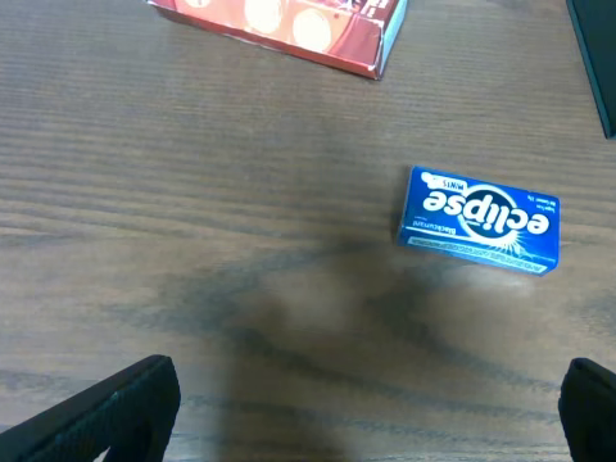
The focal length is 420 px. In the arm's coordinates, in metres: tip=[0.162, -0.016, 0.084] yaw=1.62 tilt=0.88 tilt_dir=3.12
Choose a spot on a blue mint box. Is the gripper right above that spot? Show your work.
Blue mint box: at (481, 222)
Going straight down, the gripper lands at: (345, 398)
Offset right in the picture ~ 0.062 m
Offset up in the picture ~ 0.077 m
Picture right, in the arm's axes = (cos(yaw), sin(yaw)) = (cos(1.62), sin(1.62)) = (-0.049, 0.999)
Picture up, in the arm's axes = (-sin(yaw), cos(yaw)) = (-0.999, -0.049)
Move = offset right * picture right + offset up * picture up = 0.062 * (-0.049, 0.999) + 0.077 * (-0.999, -0.049) = (-0.080, 0.058) m
Target = tip + move = (0.162, -0.016) + (-0.080, 0.058) = (0.082, 0.042) m
Length of the move = sqrt((-0.080)**2 + 0.058**2) = 0.099 m
Lined up (within 0.02 m)? 0.099 >= 0.02, so no
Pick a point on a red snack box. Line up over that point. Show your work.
Red snack box: at (335, 32)
Going straight down, the gripper lands at: (345, 398)
Offset right in the picture ~ -0.012 m
Offset up in the picture ~ 0.184 m
Picture right, in the arm's axes = (cos(yaw), sin(yaw)) = (cos(1.62), sin(1.62)) = (-0.049, 0.999)
Picture up, in the arm's axes = (-sin(yaw), cos(yaw)) = (-0.999, -0.049)
Move = offset right * picture right + offset up * picture up = -0.012 * (-0.049, 0.999) + 0.184 * (-0.999, -0.049) = (-0.183, -0.021) m
Target = tip + move = (0.162, -0.016) + (-0.183, -0.021) = (-0.021, -0.037) m
Length of the move = sqrt((-0.183)**2 + (-0.021)**2) = 0.184 m
Already lined up (within 0.02 m)? 0.184 >= 0.02, so no
